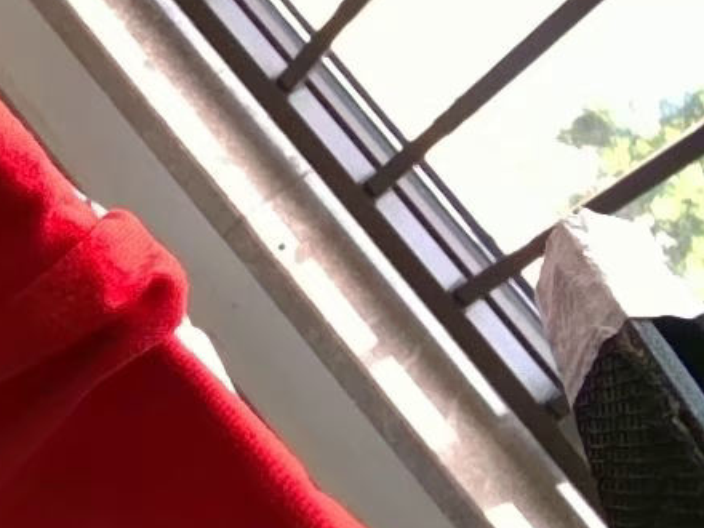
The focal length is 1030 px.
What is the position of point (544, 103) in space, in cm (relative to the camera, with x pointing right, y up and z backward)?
(15.5, 13.4, -91.0)

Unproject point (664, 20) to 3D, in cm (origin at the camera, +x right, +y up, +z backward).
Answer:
(22.4, 17.9, -81.9)

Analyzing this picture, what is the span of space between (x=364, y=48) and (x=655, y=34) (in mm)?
271

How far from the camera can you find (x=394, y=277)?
1.030 meters

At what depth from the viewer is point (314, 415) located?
41.56 inches

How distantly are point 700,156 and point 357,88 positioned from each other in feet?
1.115

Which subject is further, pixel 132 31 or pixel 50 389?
pixel 132 31

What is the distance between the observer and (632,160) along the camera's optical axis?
893 mm

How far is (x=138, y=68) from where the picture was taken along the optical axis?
0.981 meters

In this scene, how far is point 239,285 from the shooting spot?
1.026 m

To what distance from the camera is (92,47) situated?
979 millimetres

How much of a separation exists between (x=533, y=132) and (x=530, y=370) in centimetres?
21.3

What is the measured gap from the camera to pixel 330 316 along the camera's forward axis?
97.4 cm

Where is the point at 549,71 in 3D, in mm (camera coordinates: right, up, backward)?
(156, 157, -891)

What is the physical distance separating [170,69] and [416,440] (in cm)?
42.4

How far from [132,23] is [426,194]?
332 mm

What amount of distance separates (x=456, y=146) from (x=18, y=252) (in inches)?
33.50

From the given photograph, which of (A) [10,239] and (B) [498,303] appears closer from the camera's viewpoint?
(A) [10,239]

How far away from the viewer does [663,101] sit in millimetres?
853

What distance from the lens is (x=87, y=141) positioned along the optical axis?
1067mm

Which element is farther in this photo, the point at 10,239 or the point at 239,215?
the point at 239,215
